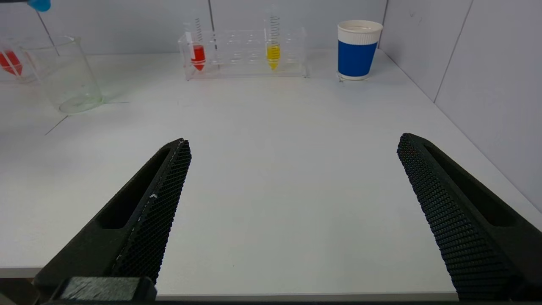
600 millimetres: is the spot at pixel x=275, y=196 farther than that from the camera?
no
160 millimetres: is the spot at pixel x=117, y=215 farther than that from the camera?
no
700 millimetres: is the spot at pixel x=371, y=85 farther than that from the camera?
no
